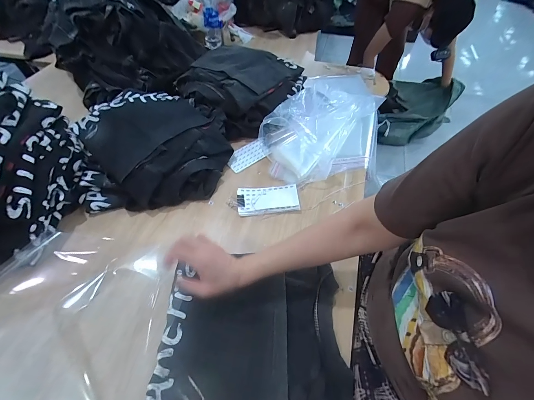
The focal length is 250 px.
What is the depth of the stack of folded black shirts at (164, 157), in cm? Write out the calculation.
Opposite edges: (86, 148), (233, 148)
True size: about 37.3 cm
Size in pixels = 233 - 86 = 147 px
Depth = focal length * true size / size in pixels = 250 * 37.3 / 147 = 63.4 cm
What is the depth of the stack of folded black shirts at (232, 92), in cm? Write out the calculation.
Opposite edges: (298, 65), (227, 139)
True size: about 31.8 cm
Size in pixels = sqrt((298 - 227)^2 + (139 - 65)^2) = 103 px
Depth = focal length * true size / size in pixels = 250 * 31.8 / 103 = 77.2 cm
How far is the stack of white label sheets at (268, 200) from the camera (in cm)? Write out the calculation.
Opposite edges: (236, 203), (299, 198)
True size: about 14.7 cm
Size in pixels = sqrt((299 - 236)^2 + (203 - 198)^2) = 63 px
Depth = focal length * true size / size in pixels = 250 * 14.7 / 63 = 58.3 cm
